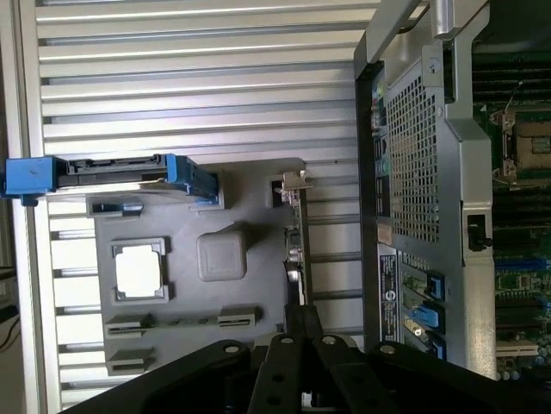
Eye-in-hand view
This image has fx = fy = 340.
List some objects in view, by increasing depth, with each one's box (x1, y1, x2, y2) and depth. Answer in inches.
blue and black bracket: [1, 154, 219, 206]; 7.4 in
blue and black bracket: [425, 330, 447, 361]; 8.3 in
blue and black bracket: [424, 271, 445, 301]; 8.3 in
blue and black bracket: [407, 301, 445, 335]; 8.4 in
metal server chassis: [355, 0, 496, 378]; 8.8 in

